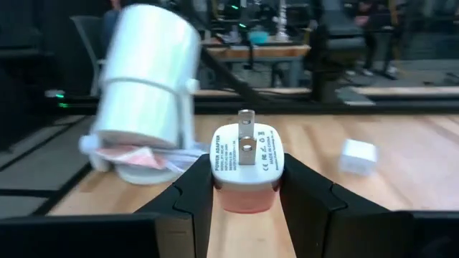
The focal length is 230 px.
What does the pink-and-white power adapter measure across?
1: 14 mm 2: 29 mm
2
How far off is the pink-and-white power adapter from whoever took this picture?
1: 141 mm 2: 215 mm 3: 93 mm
3
